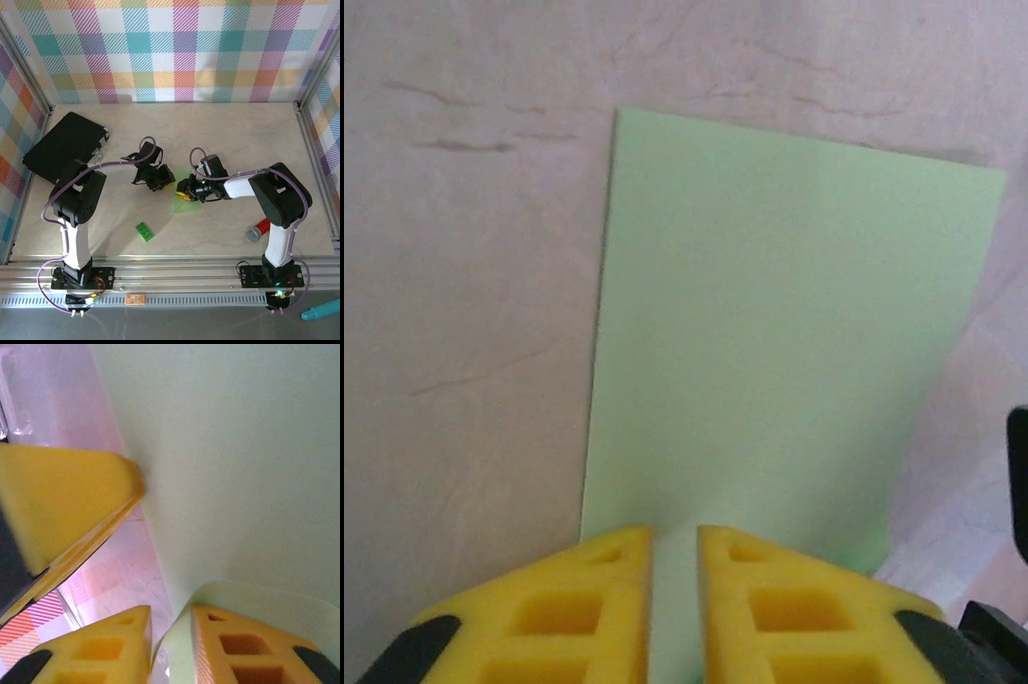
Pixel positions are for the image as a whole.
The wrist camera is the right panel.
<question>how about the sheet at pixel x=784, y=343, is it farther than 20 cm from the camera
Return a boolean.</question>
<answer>false</answer>
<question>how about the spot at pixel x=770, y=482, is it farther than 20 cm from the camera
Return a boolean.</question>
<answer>false</answer>
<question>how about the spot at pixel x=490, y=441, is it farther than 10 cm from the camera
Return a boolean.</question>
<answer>false</answer>
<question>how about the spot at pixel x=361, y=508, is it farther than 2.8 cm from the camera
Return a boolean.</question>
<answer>true</answer>
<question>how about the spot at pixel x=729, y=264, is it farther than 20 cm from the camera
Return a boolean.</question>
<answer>false</answer>
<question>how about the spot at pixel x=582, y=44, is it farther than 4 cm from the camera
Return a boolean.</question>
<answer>true</answer>
